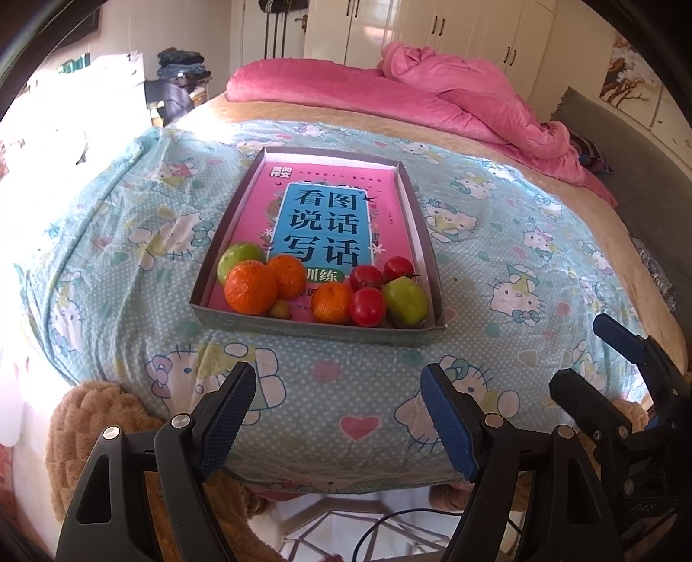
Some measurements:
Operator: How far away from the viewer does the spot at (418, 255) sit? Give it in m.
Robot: 0.295 m
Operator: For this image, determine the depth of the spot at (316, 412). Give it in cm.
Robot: 20.0 cm
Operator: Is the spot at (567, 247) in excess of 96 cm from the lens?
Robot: no
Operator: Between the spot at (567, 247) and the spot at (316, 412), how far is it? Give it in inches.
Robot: 22.7 in
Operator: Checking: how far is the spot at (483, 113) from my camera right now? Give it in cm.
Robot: 61.3 cm
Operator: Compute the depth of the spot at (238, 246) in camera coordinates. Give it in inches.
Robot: 9.0 in
